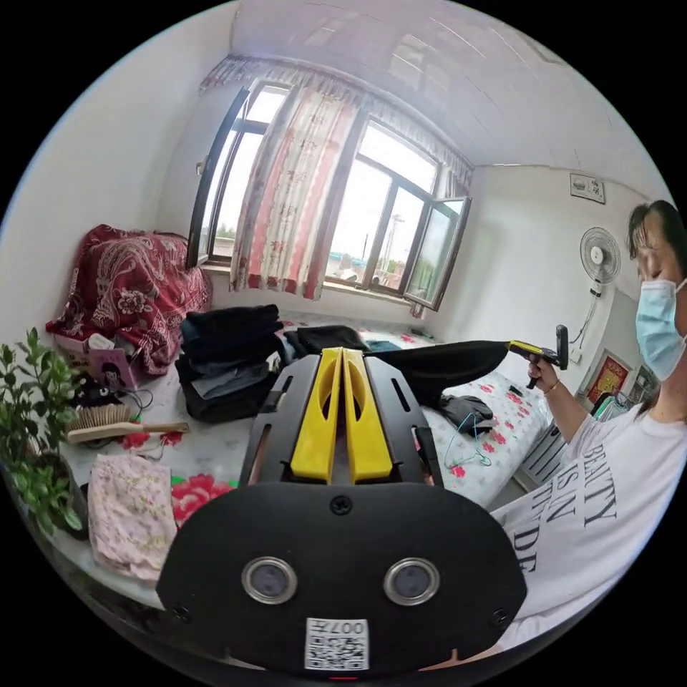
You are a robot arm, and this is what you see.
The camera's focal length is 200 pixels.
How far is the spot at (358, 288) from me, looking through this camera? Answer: 229 cm
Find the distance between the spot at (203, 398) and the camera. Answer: 59 cm
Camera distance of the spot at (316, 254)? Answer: 177 cm
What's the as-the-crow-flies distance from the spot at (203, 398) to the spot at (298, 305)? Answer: 154 cm
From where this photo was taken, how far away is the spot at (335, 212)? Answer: 161 cm
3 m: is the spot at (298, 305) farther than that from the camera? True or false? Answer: False
